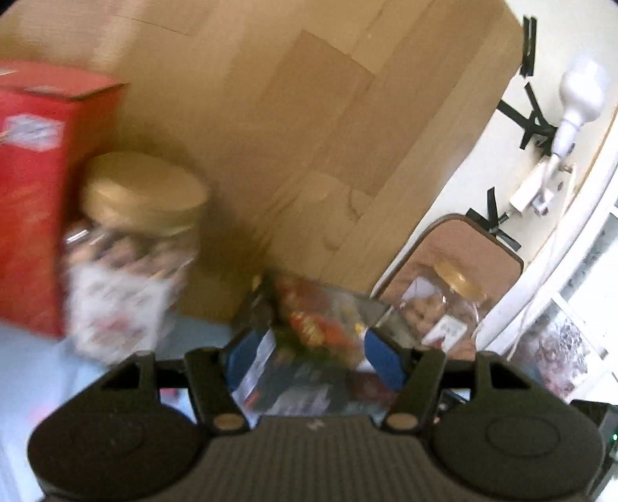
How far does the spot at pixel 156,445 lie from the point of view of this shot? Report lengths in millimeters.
46 millimeters.
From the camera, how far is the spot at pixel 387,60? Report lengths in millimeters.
240 millimeters.
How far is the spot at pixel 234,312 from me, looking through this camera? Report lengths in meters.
0.32 meters.
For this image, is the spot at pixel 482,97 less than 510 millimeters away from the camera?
Yes.
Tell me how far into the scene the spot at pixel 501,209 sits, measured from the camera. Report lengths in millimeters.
407 millimeters.
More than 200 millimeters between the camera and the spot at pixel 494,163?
Yes.
